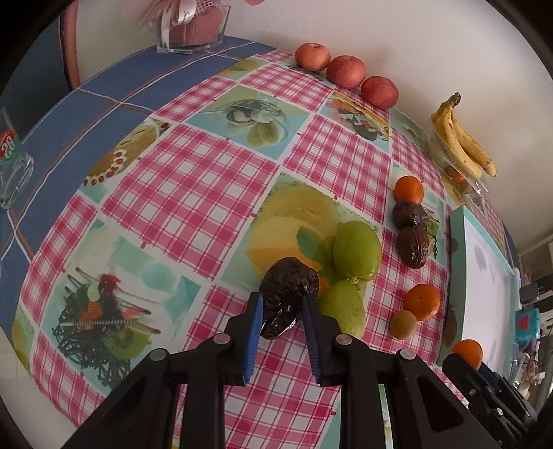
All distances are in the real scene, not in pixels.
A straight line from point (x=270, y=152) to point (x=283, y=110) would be 9.0 cm long.
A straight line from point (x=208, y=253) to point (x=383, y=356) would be 13.1 cm long.
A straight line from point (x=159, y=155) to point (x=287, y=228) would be 14.3 cm long.
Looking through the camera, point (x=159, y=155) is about 16.9 cm away.
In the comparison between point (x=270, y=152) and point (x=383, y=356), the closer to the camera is point (x=383, y=356).
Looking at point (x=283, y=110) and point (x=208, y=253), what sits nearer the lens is point (x=208, y=253).
